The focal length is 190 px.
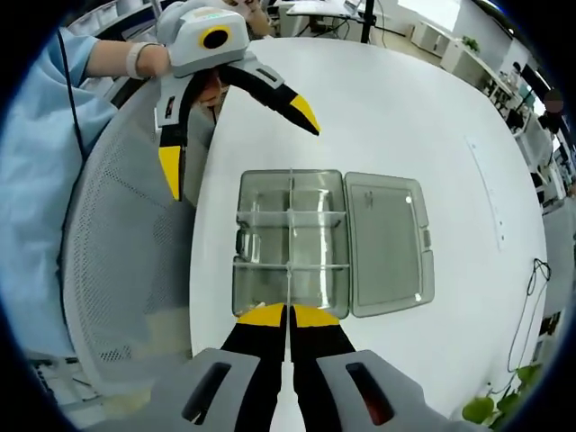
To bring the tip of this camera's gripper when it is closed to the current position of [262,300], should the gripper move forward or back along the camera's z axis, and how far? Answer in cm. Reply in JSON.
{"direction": "forward", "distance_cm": 8.7}

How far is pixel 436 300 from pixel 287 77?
0.50 m

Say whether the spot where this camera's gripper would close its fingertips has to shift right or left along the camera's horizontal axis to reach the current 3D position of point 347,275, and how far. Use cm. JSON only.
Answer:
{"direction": "right", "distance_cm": 5.6}

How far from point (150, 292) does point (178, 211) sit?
0.441 feet

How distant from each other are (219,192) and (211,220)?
0.04 meters

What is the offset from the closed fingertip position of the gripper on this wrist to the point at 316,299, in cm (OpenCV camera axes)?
(2.9, 3.2, 8.3)

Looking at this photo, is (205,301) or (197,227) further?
(197,227)

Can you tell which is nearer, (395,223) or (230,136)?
(395,223)

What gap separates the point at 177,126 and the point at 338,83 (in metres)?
0.36

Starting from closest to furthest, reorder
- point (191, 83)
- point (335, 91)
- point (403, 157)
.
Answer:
point (191, 83) → point (403, 157) → point (335, 91)

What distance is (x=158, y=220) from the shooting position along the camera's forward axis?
235mm

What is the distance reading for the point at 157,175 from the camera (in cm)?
22.9

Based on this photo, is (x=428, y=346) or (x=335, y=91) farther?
(x=335, y=91)

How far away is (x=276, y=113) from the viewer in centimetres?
30.0

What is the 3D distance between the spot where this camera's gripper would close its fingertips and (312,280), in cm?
9.5

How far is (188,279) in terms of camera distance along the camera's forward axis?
0.27 meters

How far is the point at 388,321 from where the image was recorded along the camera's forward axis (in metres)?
0.19

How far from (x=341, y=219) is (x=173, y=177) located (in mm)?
170

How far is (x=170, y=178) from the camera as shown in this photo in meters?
0.14

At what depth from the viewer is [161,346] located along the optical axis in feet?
0.60

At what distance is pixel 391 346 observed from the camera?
18.2cm

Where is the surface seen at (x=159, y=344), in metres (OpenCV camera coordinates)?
(-0.186, 0.180, 0.183)

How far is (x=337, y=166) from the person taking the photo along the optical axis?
10.28 inches

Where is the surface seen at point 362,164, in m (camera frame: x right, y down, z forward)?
(0.110, -0.083, 0.261)

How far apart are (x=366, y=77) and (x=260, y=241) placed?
0.45 meters

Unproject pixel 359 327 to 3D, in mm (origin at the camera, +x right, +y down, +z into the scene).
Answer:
(87, 132, 196)

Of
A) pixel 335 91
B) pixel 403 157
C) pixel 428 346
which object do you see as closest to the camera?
pixel 428 346
